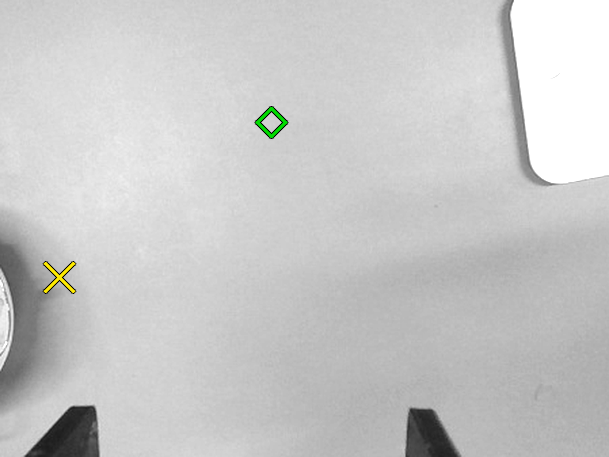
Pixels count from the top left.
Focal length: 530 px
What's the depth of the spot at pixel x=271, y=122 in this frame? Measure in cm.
59.0 centimeters
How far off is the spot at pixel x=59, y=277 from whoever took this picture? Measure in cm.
59.6 centimeters
